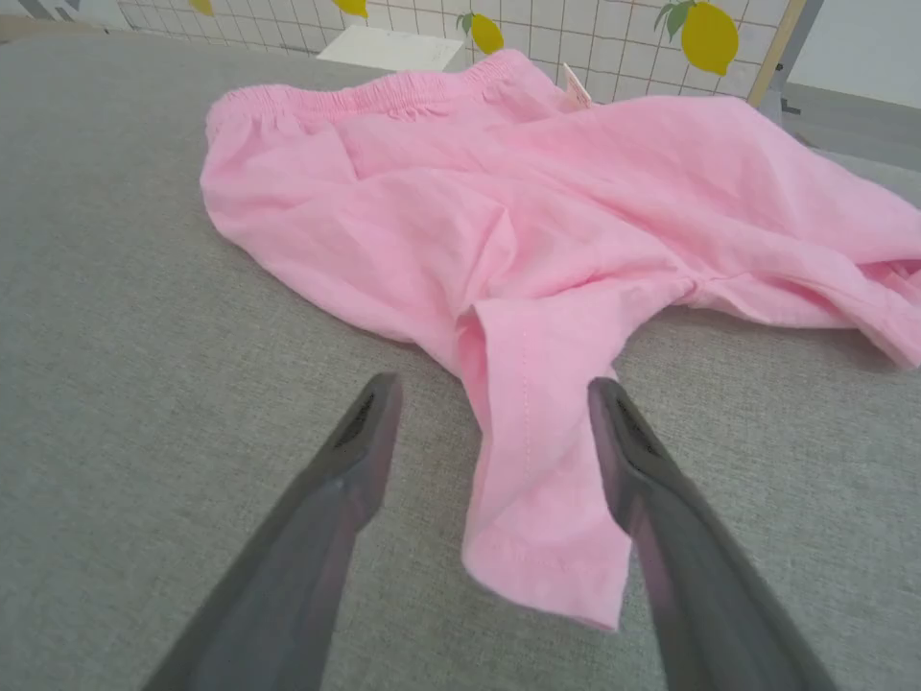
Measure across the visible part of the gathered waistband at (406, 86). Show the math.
True size: about 18.0 cm
Opposite edges: (208, 115), (534, 68)
Size in pixels = sqrt((534 - 208)^2 + (115 - 68)^2) = 329 px
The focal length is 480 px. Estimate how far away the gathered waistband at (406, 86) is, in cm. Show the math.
Distance from the camera = focal length * true size / size in pixels = 480 * 18.0 / 329 = 26.3 cm
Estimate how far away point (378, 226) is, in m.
0.199
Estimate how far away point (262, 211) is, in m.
0.222
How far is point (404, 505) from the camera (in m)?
0.170
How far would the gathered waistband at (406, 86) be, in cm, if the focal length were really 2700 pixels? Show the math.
Distance from the camera = focal length * true size / size in pixels = 2700 * 18.0 / 329 = 147.7 cm
